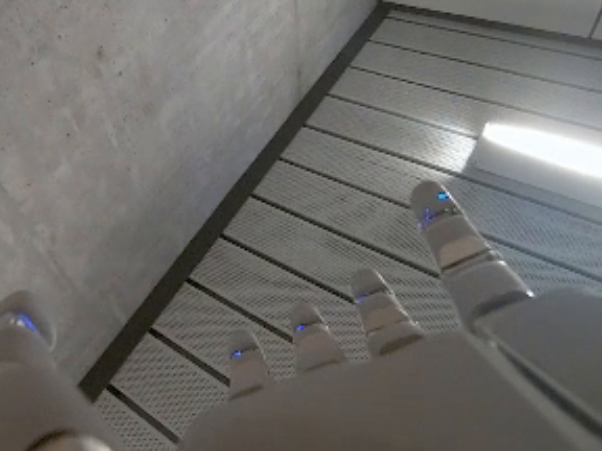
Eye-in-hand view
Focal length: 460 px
The distance separating the spot at pixel (155, 113) and the slatted ceiling at (559, 99) is roughly 1.49 m.
The distance from the camera to the slatted ceiling at (559, 99) is 1.90 m.
In camera coordinates, the spot at pixel (155, 113) has a depth of 1.22 m.
For the spot at pixel (492, 74) versus the spot at pixel (124, 362), closer to the camera is the spot at pixel (124, 362).
The distance from the camera to the spot at pixel (462, 151) comes out to 1.78 m.
Looking through the camera, the spot at pixel (431, 69) is about 2.06 m away.
The spot at pixel (205, 186) lies at roughly 1.57 m from the camera.
The spot at pixel (316, 280) lies at roughly 1.50 m from the camera.
